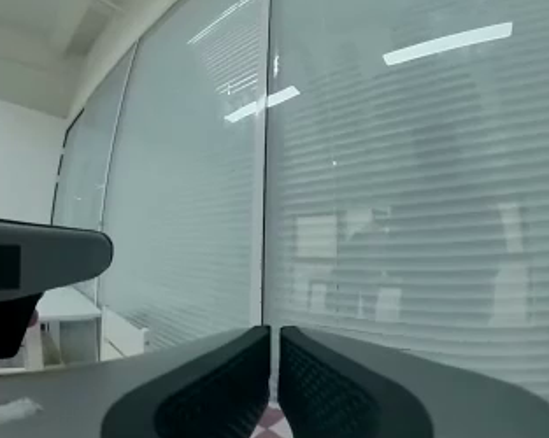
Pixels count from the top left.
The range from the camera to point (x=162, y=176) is 88 cm.
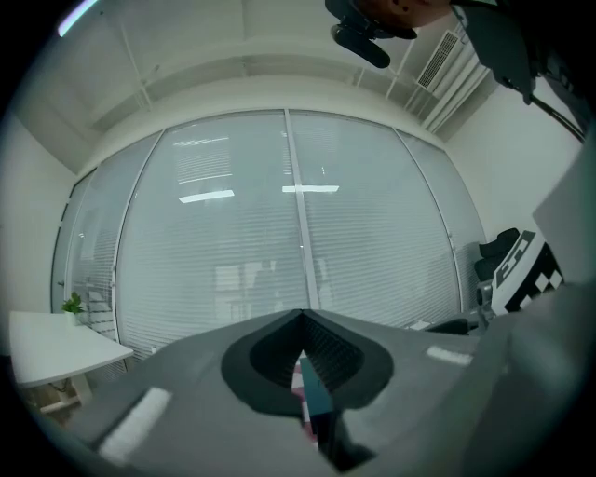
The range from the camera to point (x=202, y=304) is 46 cm.
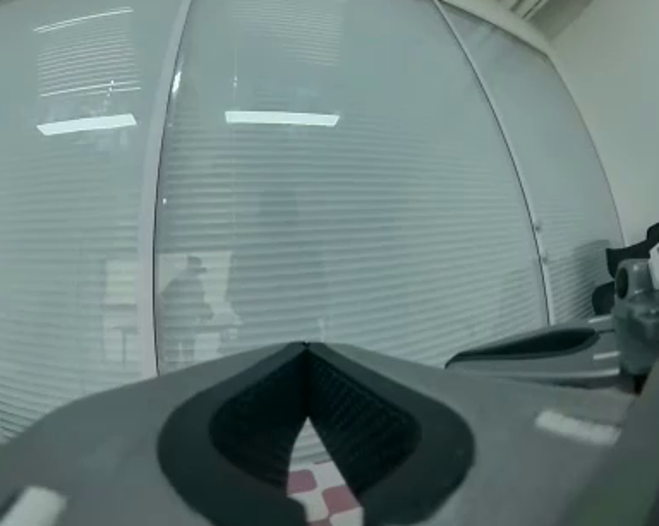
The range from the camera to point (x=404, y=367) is 9 cm.
